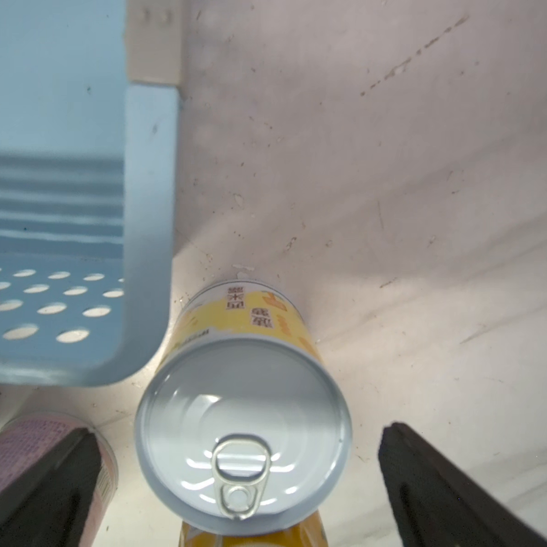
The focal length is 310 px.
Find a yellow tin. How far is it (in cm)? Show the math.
Pixel: (244, 379)
Opposite edges: (136, 413), (349, 413)
Size in pixels = 349 - 136 = 213 px
Real size ≈ 7.4 cm
Distance from the camera = focal length * real size / size in pixels = 310 * 7.4 / 213 = 10.8 cm
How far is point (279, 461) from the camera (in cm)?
10.9
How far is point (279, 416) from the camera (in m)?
0.106
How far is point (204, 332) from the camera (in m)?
0.108
